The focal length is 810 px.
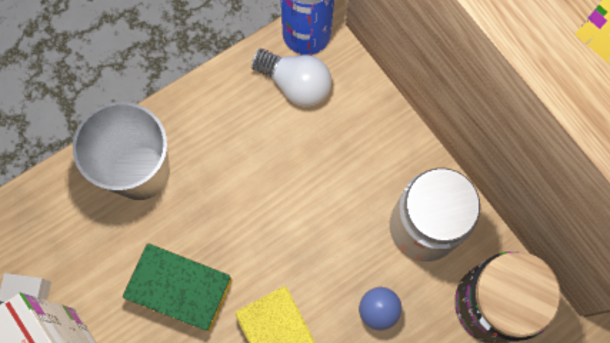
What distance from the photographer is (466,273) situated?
81.3 centimetres

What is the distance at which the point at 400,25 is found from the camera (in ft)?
2.463

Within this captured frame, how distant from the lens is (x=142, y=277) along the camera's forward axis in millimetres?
792

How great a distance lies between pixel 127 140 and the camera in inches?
32.77

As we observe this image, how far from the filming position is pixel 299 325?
78.2 centimetres

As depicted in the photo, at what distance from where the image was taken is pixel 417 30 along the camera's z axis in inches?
28.48

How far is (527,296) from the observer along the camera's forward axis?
0.716 metres

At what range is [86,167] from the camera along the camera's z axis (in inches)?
29.99
